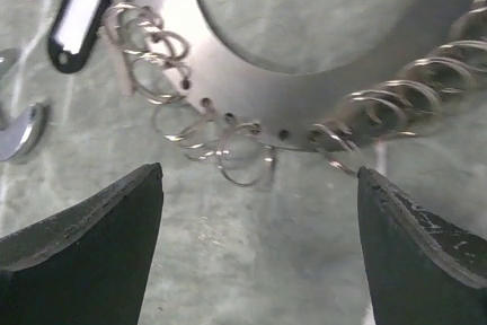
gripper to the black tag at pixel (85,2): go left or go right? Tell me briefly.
The black tag at pixel (85,2)? left.
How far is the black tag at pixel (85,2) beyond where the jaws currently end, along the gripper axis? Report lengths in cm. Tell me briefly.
That'd be 8.6 cm.
